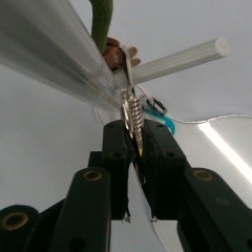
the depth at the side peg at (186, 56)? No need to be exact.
About 89 mm.
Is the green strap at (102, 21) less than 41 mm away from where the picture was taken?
No.
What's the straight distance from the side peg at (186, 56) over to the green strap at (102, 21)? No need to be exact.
About 34 mm.
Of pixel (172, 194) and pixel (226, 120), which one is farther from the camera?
Pixel (226, 120).
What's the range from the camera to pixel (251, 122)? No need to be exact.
About 231 mm.
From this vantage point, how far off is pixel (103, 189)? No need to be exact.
About 63 mm.
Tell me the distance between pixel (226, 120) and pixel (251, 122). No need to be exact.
About 24 mm.
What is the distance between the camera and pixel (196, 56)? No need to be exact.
About 87 mm.
